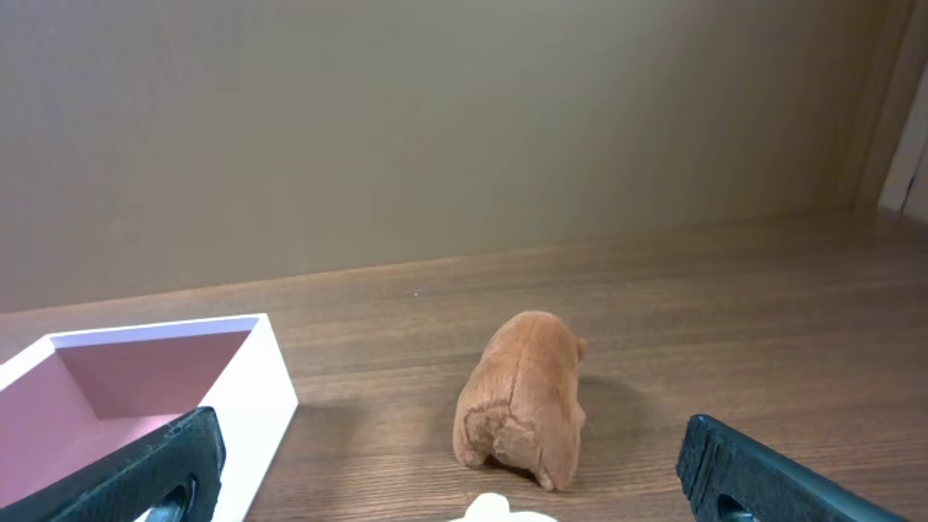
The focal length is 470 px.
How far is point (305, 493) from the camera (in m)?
0.316
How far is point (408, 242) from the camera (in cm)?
62.7
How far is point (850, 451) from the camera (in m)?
0.293
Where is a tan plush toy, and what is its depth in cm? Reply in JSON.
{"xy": [519, 418], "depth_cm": 27.4}
